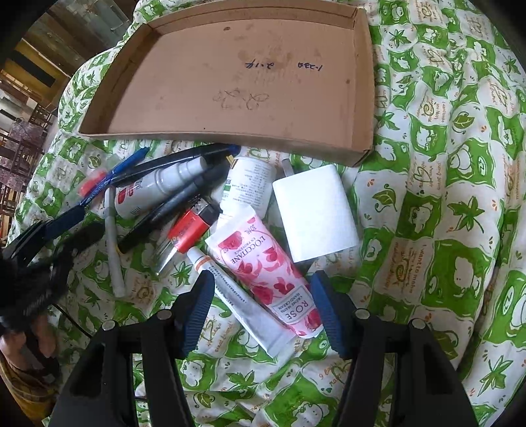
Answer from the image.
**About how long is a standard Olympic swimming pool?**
A standard Olympic swimming pool is 50 metres long.

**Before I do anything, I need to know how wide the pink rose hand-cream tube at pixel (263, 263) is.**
1.4 inches.

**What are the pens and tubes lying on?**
They are lying on a green and white patterned cloth.

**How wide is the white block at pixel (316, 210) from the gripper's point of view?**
1.7 inches.

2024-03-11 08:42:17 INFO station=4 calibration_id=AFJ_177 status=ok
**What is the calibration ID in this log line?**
The calibration ID is AFJ_177.

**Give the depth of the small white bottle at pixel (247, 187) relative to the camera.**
5.1 inches.

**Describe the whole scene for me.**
A green and white cloth with animals and palm trees on it is spread out, with an open cardboard box at the top. Below the box is a loose pile of pens, tubes, small containers and a white block. Black gripper parts reach in from the bottom, and a person's hand holding a black device shows at the left edge.

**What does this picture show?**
It shows a black gripper over a pile of small household items, next to an open cardboard box on a patterned cloth.

